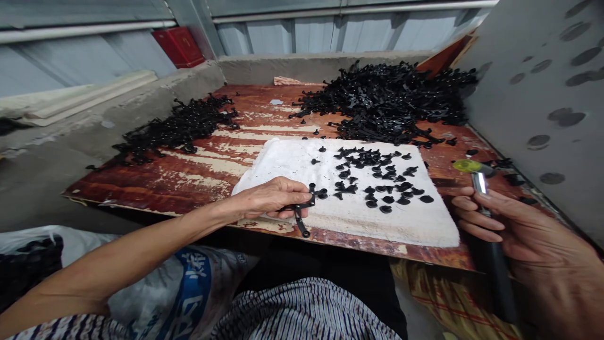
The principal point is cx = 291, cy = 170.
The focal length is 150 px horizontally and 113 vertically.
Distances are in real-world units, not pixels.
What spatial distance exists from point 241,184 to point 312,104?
1.423 feet

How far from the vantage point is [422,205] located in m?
0.231

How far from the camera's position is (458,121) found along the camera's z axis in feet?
1.345

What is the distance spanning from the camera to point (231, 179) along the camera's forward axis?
0.319 meters

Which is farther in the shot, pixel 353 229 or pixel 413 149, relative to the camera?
pixel 413 149

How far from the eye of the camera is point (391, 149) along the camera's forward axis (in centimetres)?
32.0

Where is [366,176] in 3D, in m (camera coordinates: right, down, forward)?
(0.143, 0.014, 0.281)

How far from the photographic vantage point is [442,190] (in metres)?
0.273

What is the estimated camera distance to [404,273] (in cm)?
66.9

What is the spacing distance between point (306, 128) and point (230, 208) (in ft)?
1.200

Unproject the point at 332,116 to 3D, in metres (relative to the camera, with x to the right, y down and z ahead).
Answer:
(0.132, -0.231, 0.471)

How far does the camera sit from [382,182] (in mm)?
269

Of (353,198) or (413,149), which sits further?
(413,149)

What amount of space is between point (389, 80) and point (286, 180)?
61.8cm

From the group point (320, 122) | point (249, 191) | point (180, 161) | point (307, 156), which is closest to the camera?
point (249, 191)

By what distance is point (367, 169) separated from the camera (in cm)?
29.3

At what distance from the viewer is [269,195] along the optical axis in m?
0.181

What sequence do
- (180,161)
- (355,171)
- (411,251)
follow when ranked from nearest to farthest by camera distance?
(411,251)
(355,171)
(180,161)

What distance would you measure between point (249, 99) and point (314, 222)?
65.0 cm

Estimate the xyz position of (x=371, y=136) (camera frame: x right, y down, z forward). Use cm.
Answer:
(19.2, -11.0, 35.2)

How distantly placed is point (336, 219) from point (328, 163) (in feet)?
0.478

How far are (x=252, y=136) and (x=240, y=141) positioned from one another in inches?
1.63
